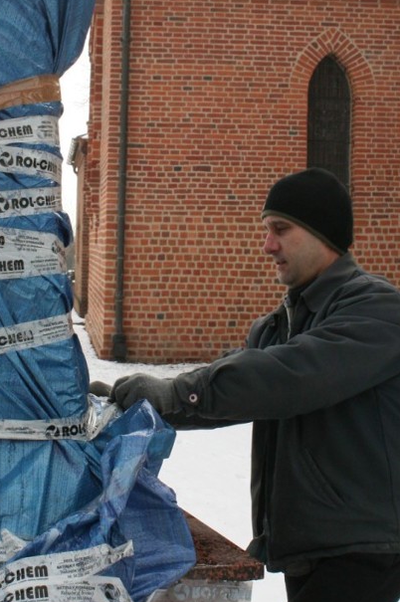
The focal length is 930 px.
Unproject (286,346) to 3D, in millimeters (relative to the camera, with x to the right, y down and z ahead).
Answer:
(193, 102, 2120)

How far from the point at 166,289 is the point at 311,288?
9725mm

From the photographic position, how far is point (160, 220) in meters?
12.0

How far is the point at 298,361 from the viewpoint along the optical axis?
2.08 metres

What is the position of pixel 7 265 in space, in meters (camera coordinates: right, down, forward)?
(-0.37, -0.07, 1.79)

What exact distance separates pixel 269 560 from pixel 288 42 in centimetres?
1087

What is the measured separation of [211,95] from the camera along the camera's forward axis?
39.8 feet

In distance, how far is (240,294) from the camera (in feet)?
40.1

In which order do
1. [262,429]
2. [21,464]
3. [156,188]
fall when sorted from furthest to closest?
[156,188] → [262,429] → [21,464]

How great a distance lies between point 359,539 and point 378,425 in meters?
0.27

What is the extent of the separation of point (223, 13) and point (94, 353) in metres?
4.94

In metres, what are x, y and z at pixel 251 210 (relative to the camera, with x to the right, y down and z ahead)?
(0.67, -1.19, 12.21)

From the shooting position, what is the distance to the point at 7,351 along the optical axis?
1.78 m

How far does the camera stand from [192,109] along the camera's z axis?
12.1 meters

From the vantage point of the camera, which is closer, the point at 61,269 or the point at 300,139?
the point at 61,269

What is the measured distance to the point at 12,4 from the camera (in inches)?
70.1

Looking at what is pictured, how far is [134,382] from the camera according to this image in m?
2.07

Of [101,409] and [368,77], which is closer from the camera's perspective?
[101,409]

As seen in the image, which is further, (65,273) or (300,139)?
(300,139)

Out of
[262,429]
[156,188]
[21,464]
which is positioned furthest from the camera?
[156,188]

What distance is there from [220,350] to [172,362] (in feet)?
2.20

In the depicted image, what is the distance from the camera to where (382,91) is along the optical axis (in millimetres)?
12677

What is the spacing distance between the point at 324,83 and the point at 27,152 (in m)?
11.4
